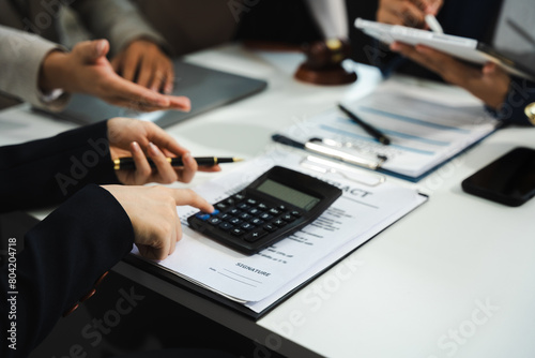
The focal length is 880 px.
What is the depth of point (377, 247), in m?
0.863
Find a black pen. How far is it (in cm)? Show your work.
Pixel: (173, 162)
Endpoints: (113, 164), (242, 160)
Apparent size = √((242 − 113)² + (164 − 160)²) = 129 px
True size ≈ 14.0 cm
Depth = focal length × true size / apparent size = 880 × 14.0 / 129 = 95.5 cm
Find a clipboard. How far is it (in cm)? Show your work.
Pixel: (292, 249)
Endpoints: (166, 281), (414, 189)
Apparent size = √((414 − 166)² + (281 − 189)²) = 265 px
True size ≈ 25.1 cm
Depth = focal length × true size / apparent size = 880 × 25.1 / 265 = 83.4 cm
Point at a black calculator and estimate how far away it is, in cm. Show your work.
Pixel: (266, 210)
Endpoints: (197, 230), (335, 187)
Apparent size = √((335 − 197)² + (230 − 187)²) = 145 px
True size ≈ 14.6 cm
Depth = focal length × true size / apparent size = 880 × 14.6 / 145 = 88.6 cm
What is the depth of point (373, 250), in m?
0.858
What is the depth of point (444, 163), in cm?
103.1
